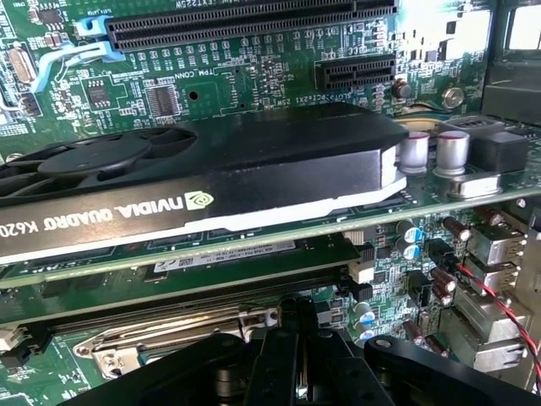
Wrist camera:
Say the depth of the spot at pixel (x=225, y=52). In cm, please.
~11.1 centimeters
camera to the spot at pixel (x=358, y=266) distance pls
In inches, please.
~5.4 inches
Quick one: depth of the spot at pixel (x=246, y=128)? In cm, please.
~8.3 centimeters
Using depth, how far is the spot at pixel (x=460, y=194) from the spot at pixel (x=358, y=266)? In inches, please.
~3.1 inches
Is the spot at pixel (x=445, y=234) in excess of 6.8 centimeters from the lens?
yes
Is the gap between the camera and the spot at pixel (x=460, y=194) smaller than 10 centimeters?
yes
